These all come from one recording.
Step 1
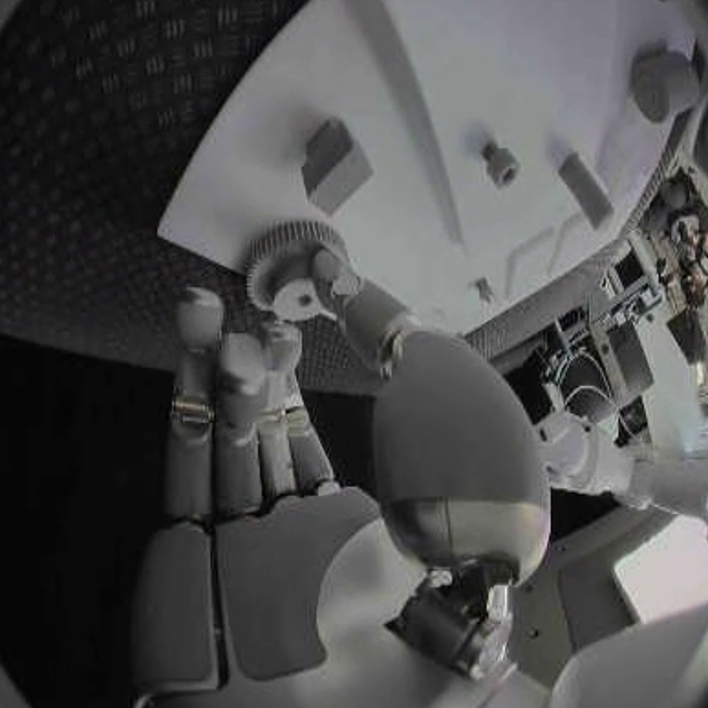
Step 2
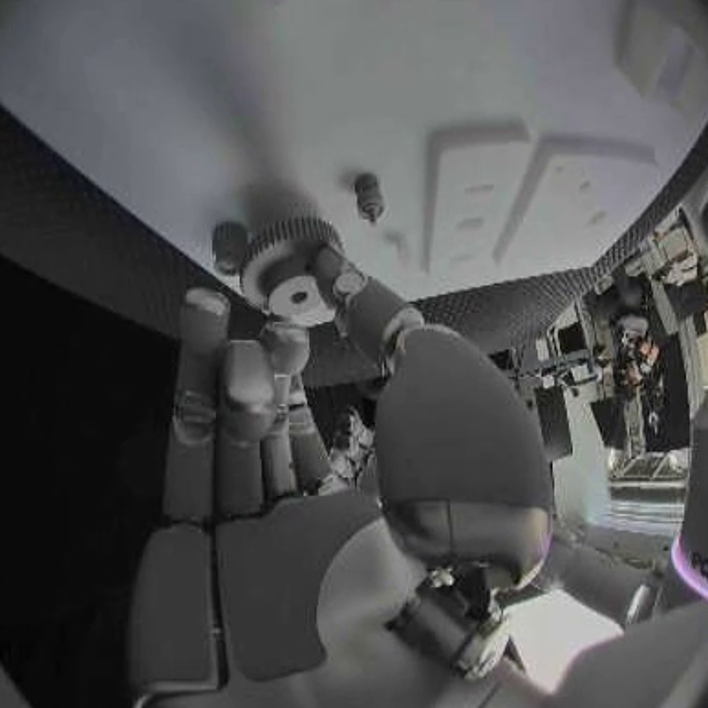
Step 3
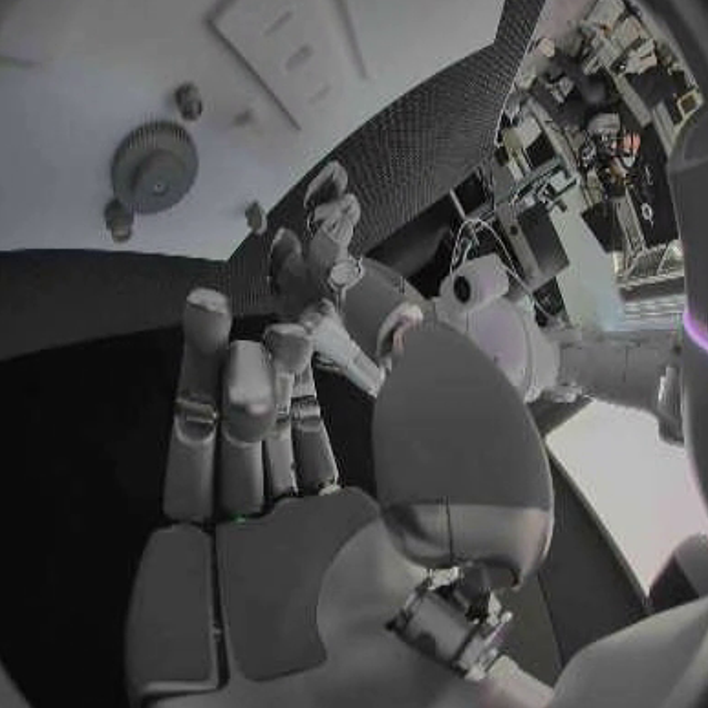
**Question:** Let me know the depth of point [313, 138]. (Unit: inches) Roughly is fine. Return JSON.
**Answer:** {"result_in": 8}

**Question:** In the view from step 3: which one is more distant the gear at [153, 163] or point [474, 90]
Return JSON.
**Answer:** {"result": "point [474, 90]"}

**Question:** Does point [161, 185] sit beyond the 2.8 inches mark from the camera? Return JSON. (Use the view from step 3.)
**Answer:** {"result": true}

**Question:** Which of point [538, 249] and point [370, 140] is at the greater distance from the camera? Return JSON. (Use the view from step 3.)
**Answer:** {"result": "point [538, 249]"}

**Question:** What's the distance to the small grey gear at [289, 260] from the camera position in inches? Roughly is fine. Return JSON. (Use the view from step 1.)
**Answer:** {"result_in": 5}

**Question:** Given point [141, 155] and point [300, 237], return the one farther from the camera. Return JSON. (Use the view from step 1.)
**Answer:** {"result": "point [300, 237]"}

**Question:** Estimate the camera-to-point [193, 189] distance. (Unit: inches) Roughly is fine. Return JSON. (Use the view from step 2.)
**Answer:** {"result_in": 4}

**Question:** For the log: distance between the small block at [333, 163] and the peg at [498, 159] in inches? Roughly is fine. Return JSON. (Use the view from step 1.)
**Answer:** {"result_in": 3}

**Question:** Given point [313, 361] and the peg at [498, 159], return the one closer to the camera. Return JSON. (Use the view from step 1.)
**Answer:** {"result": "peg at [498, 159]"}

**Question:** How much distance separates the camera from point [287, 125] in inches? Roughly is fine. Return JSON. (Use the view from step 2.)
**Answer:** {"result_in": 3}

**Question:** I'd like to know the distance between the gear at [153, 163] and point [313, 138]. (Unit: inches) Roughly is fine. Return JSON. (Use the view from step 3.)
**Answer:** {"result_in": 6}

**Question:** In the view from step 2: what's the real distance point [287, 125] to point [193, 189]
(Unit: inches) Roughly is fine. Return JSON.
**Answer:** {"result_in": 2}

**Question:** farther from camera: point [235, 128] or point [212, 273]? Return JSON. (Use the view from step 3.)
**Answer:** {"result": "point [212, 273]"}

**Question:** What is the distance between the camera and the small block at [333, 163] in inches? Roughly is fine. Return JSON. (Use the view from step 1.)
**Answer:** {"result_in": 3}

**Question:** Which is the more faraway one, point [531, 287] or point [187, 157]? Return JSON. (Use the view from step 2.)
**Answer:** {"result": "point [531, 287]"}

